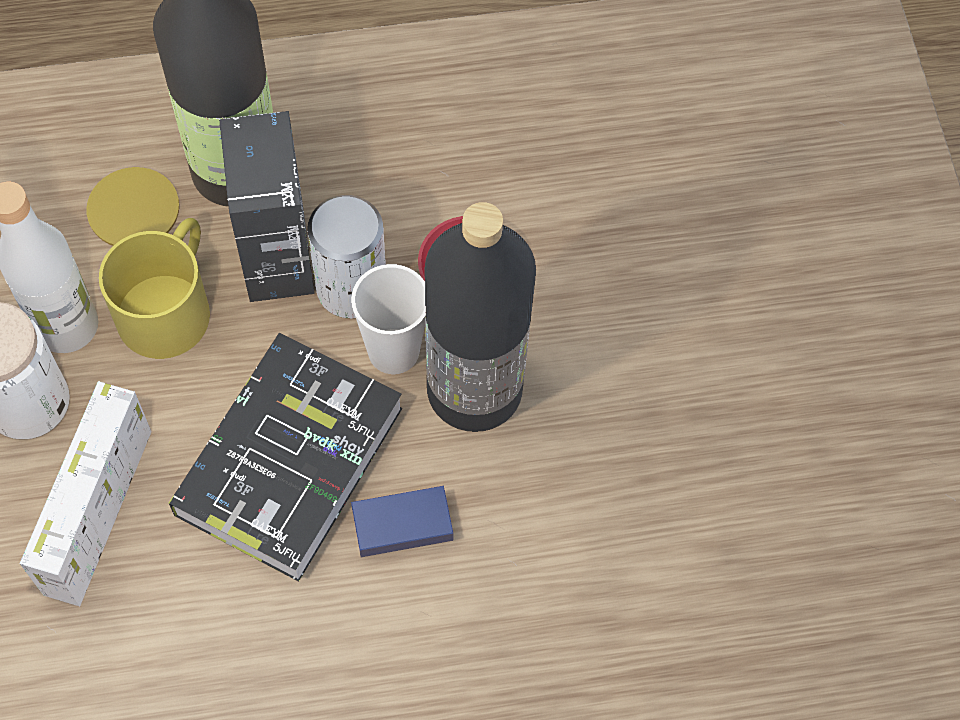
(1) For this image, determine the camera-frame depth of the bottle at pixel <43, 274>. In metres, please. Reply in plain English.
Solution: 1.39 m or so.
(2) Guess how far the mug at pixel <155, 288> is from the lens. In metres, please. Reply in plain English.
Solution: 1.55 m.
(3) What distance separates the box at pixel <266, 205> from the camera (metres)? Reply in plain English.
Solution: Around 1.40 m.
